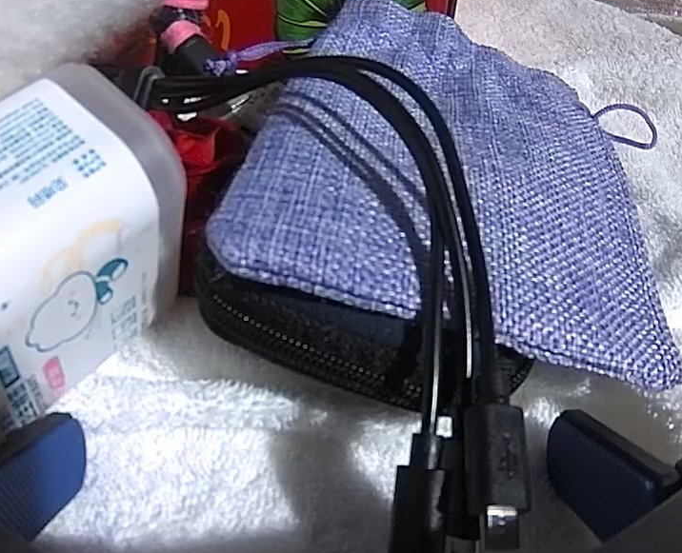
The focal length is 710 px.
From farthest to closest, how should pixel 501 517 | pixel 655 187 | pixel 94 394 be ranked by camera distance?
pixel 655 187 > pixel 94 394 > pixel 501 517

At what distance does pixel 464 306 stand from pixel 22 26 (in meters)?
0.096

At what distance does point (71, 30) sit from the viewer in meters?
0.122

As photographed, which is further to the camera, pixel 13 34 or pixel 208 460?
pixel 208 460

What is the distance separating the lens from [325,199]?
0.451 feet

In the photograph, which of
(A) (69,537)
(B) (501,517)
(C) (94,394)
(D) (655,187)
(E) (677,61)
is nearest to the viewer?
(B) (501,517)

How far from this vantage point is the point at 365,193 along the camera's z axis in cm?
14.0

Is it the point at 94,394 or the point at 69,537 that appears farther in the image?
the point at 94,394

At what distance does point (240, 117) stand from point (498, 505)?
111 mm

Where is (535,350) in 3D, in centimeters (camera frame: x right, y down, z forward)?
(3.5, 1.3, 12.4)

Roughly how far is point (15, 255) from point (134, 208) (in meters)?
0.023

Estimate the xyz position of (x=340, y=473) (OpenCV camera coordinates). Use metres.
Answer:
(0.000, 0.041, 0.143)

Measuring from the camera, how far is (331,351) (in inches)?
5.14

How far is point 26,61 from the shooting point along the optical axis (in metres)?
0.121

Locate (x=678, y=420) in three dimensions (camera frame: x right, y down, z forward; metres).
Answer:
(0.071, 0.031, 0.135)

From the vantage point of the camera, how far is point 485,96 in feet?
0.642

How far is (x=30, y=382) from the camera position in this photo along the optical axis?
11.5cm

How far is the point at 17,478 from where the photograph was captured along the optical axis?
0.098 m

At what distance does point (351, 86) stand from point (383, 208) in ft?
0.104

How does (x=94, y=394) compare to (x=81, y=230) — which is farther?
(x=94, y=394)

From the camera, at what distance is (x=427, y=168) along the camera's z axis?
0.449ft

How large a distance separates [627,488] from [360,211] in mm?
71
